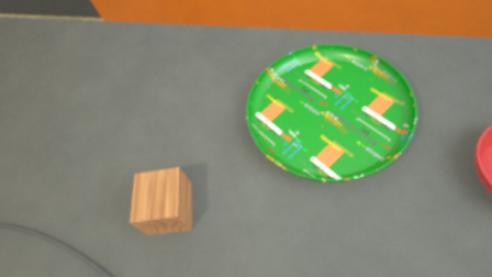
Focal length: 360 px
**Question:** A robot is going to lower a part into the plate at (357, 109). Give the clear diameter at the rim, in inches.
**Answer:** 6.7 inches

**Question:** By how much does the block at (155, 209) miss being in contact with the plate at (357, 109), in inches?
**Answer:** 3.1 inches

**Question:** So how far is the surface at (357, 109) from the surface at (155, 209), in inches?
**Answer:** 9.2 inches

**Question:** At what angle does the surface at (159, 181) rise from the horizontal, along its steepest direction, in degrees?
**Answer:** 0°

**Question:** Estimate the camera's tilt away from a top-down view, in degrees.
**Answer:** 31°

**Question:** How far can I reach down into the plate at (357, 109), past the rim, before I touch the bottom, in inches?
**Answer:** 0.6 inches

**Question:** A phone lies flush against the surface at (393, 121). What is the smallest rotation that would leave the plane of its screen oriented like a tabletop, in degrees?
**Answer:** 0°

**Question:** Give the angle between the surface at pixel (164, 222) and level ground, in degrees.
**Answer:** 88°

